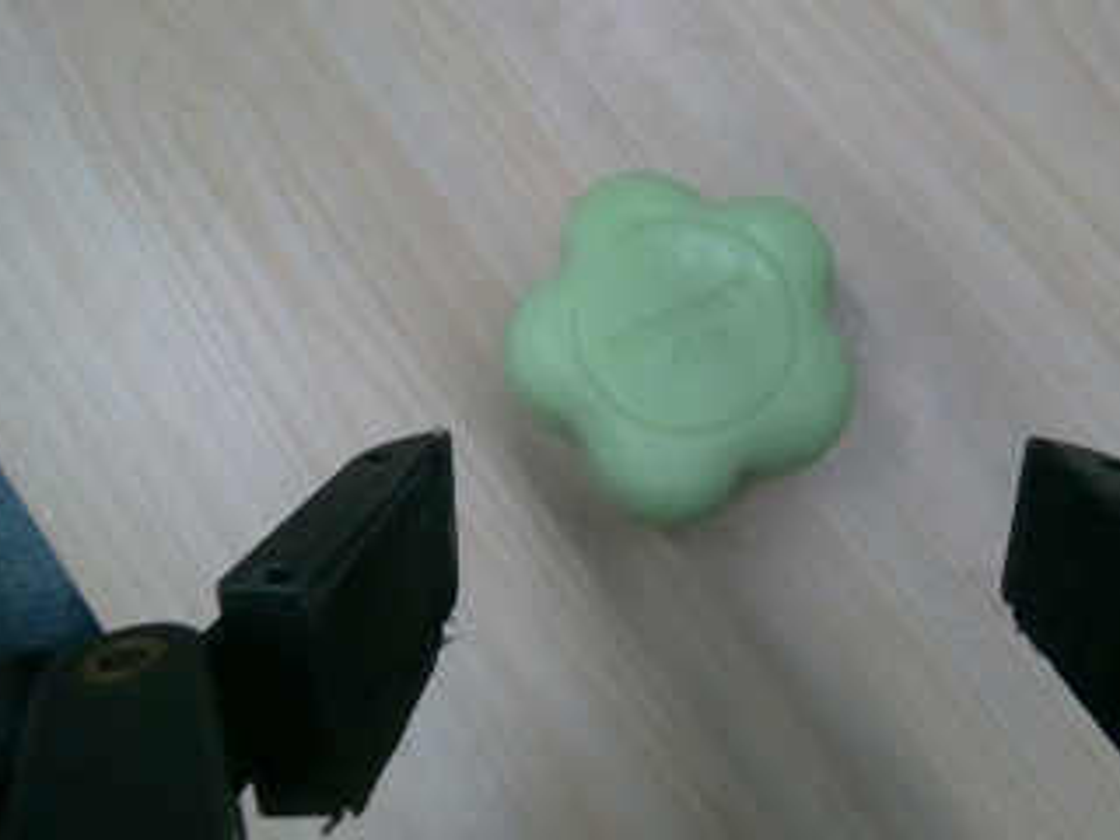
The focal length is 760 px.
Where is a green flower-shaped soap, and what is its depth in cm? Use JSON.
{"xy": [677, 362], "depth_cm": 13.1}
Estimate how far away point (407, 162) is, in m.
0.170
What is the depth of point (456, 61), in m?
0.174
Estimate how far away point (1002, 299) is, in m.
0.173
